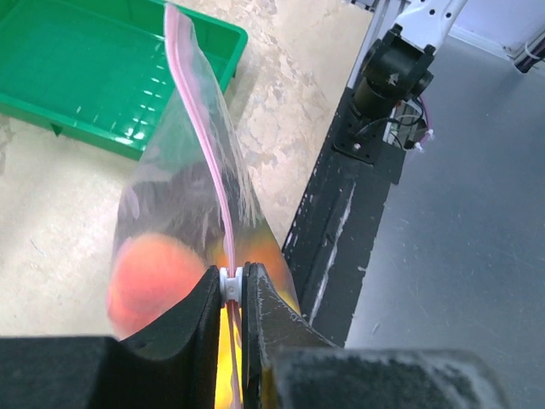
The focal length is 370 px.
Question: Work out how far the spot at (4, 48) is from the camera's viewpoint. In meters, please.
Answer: 0.508 meters

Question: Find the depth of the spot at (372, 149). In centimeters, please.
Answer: 56.0 centimeters

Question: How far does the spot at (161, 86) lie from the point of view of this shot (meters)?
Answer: 0.535 meters

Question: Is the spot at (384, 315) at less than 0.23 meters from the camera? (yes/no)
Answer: no

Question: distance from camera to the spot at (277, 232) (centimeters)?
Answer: 48.6 centimeters

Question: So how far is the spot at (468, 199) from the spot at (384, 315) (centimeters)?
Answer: 23.5 centimeters

